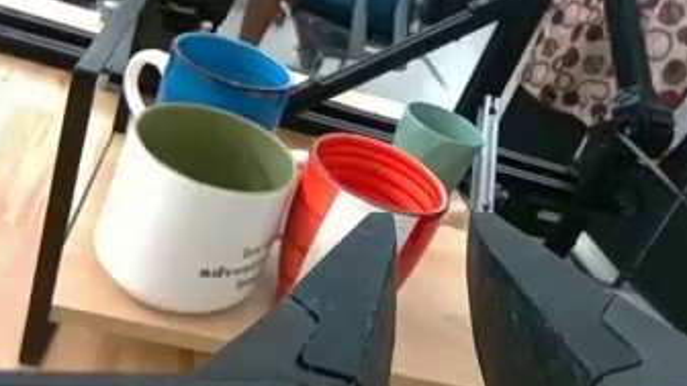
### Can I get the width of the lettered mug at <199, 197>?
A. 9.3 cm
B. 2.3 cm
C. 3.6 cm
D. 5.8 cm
A

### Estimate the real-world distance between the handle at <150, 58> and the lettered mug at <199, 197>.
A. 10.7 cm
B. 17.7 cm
B

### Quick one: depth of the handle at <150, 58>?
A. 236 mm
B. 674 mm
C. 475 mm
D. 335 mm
C

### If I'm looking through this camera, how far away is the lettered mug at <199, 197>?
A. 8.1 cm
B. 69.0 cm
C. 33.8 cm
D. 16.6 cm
C

